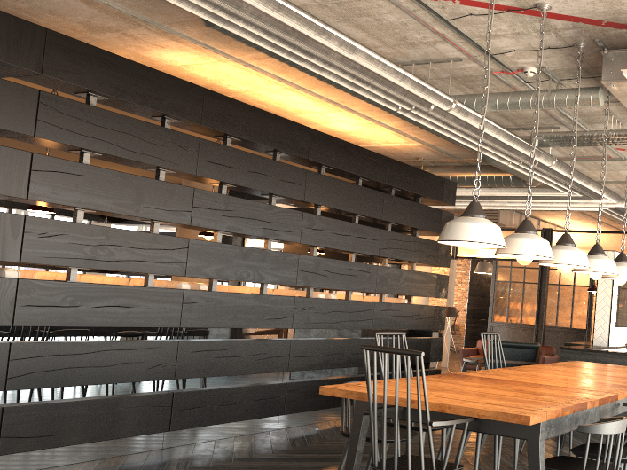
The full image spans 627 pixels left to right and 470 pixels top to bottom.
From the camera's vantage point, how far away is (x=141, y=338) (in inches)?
229

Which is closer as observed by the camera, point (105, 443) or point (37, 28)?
point (37, 28)

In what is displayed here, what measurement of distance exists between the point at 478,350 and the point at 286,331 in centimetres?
676

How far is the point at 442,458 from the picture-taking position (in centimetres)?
473

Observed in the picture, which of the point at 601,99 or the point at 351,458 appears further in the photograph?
the point at 601,99

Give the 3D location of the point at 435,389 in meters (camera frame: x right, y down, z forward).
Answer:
(0.63, 0.81, 3.83)

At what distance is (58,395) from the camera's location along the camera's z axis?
535cm

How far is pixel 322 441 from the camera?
21.0ft

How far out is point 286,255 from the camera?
22.4 feet

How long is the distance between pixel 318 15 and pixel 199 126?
1.46m

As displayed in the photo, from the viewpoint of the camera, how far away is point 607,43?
477 cm

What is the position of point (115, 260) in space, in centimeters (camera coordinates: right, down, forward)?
(-128, 18, 558)

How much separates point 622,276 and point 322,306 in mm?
2886

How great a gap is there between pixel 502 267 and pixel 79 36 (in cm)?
1002

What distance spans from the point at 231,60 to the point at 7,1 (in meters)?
1.53

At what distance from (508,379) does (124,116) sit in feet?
10.4

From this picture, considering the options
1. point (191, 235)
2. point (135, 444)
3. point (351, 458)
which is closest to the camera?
point (351, 458)

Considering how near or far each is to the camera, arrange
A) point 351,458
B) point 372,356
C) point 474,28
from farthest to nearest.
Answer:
point 372,356
point 474,28
point 351,458

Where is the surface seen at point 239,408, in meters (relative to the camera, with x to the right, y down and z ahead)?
(-0.58, 1.44, 6.45)

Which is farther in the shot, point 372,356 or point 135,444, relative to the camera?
point 372,356

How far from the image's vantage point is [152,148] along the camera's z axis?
579 centimetres

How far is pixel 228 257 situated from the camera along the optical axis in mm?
6332

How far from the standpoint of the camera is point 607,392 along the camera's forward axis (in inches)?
160
